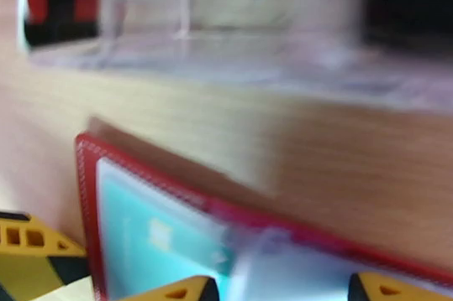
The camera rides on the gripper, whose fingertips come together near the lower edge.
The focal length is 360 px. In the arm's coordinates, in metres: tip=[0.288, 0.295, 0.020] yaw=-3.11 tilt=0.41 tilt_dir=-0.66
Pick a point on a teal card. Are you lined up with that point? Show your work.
Teal card: at (141, 245)
Spot straight below the gripper: (293, 276)
Error right in the image: about -0.055 m
Error up in the image: about -0.002 m
Image right, in the arm's axes = (cos(yaw), sin(yaw)) = (cos(-3.11), sin(-3.11)) = (-1.000, -0.032)
Image up, in the arm's axes = (-sin(yaw), cos(yaw)) = (0.032, -1.000)
Move = error right * image right + error up * image up = -0.055 * (-1.000, -0.032) + (-0.002) * (0.032, -1.000) = (0.055, 0.004) m
Goal = tip + move = (0.288, 0.295) + (0.055, 0.004) = (0.343, 0.299) m
Distance to move = sqrt(0.055^2 + 0.004^2) = 0.055 m
Lined up (within 0.02 m)? 0.055 >= 0.02, so no
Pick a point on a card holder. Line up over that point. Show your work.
Card holder: at (87, 186)
Spot straight below the gripper: (293, 276)
Error right in the image: about -0.083 m
Error up in the image: about 0.015 m
Image right, in the arm's axes = (cos(yaw), sin(yaw)) = (cos(-3.11), sin(-3.11)) = (-1.000, -0.032)
Image up, in the arm's axes = (-sin(yaw), cos(yaw)) = (0.032, -1.000)
Move = error right * image right + error up * image up = -0.083 * (-1.000, -0.032) + 0.015 * (0.032, -1.000) = (0.083, -0.012) m
Goal = tip + move = (0.288, 0.295) + (0.083, -0.012) = (0.371, 0.283) m
Distance to move = sqrt(0.083^2 + (-0.012)^2) = 0.084 m
Already lined up (within 0.02 m)? 0.084 >= 0.02, so no
